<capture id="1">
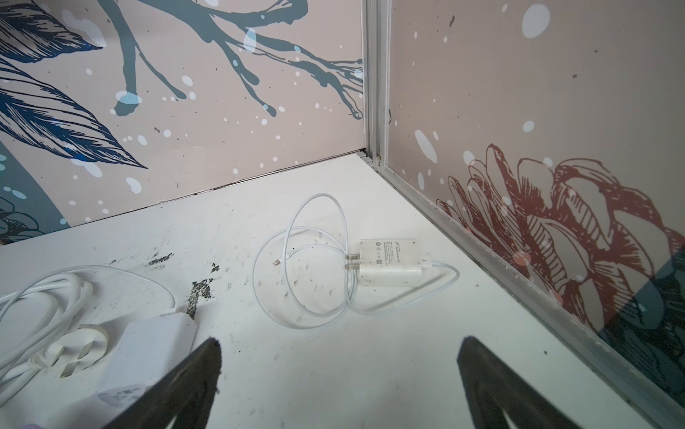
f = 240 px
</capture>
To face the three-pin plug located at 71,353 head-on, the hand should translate 21.9 centimetres left and 9.7 centimetres down.
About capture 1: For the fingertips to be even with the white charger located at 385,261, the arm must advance 12.6 centimetres.
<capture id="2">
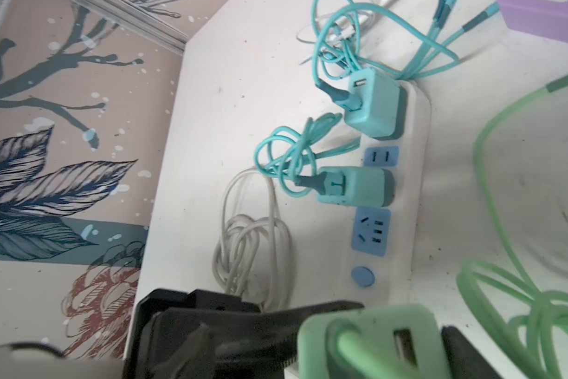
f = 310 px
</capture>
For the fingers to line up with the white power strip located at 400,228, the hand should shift 5.8 centimetres right.
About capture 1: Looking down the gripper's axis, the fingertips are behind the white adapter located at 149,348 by 6.1 centimetres.
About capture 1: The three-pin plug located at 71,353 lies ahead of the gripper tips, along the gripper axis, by 6.6 centimetres.
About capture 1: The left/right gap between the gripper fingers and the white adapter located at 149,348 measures 14.8 centimetres left.
